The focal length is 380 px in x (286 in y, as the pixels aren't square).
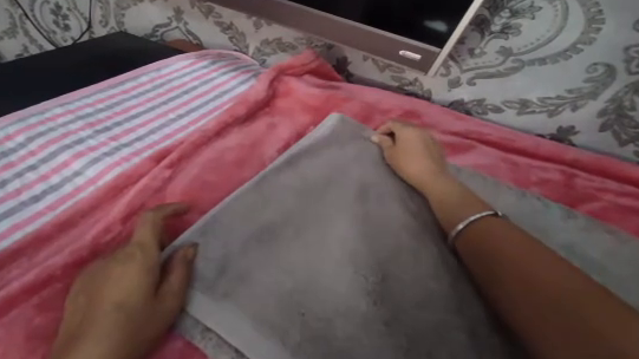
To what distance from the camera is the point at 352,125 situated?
504 millimetres

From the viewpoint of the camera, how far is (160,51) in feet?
2.123

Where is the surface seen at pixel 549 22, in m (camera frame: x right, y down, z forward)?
(0.295, -0.260, 0.452)

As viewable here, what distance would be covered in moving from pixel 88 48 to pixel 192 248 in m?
0.552

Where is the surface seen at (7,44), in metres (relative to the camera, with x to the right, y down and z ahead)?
(-0.909, -0.494, 0.937)

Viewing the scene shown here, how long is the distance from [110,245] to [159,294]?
8.3 cm

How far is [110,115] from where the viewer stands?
17.93 inches

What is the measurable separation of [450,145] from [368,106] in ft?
0.433

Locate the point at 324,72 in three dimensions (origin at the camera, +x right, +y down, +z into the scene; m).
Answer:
(0.009, -0.213, 0.549)

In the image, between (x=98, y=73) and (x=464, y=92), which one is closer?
(x=464, y=92)

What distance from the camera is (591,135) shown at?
582 millimetres

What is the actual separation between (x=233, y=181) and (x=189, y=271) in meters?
0.118

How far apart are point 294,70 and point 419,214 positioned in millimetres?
287

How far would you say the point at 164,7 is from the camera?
63.2 cm

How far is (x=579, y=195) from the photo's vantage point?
0.537 m

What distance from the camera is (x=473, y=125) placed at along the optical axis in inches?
22.95

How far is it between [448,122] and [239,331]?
432 millimetres

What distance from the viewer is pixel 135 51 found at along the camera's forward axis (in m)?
0.627

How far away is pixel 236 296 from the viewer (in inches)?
13.02
